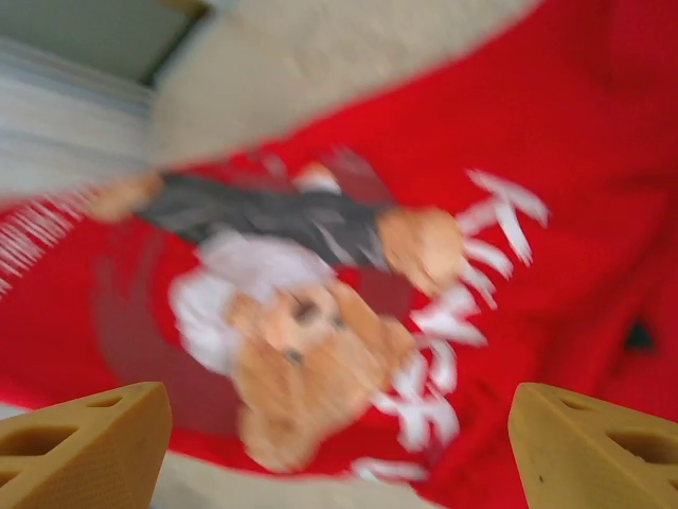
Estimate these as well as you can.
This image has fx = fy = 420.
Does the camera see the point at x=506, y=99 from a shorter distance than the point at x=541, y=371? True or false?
false
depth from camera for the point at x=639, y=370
approximately 20.0 centimeters
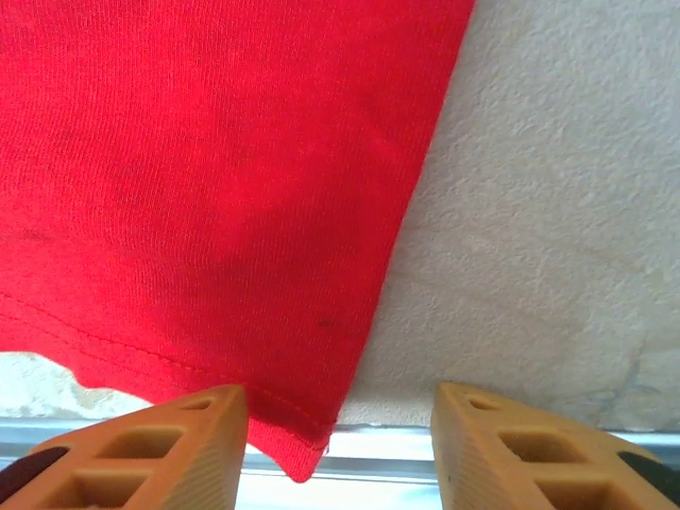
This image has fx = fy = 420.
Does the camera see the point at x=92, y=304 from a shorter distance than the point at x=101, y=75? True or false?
false
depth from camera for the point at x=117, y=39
approximately 6.6 centimeters
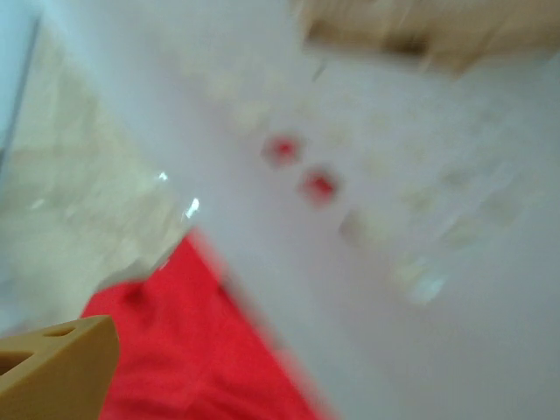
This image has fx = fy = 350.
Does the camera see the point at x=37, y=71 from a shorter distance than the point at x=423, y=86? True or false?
false
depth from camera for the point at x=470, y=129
approximately 14.2 centimeters
